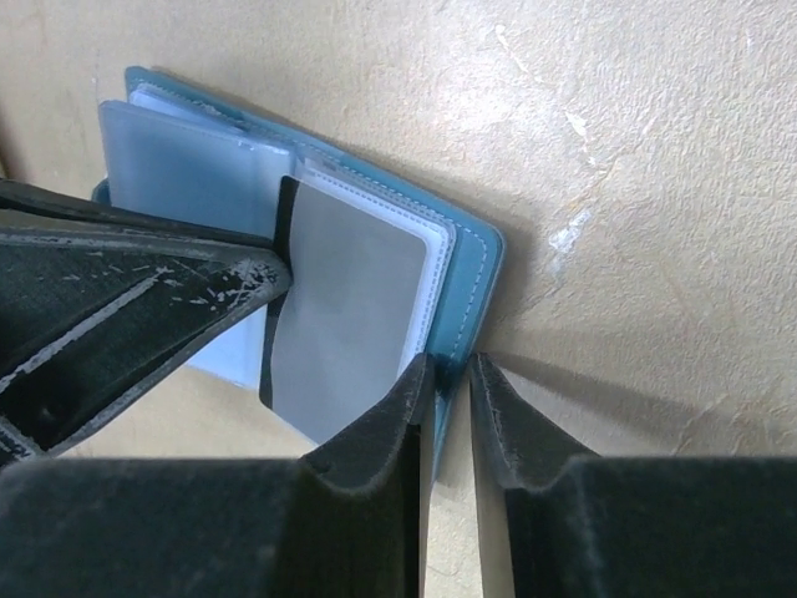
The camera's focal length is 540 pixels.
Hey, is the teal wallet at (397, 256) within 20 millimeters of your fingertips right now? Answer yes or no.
No
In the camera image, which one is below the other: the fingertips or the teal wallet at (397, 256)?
The fingertips
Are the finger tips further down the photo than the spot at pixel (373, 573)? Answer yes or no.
No
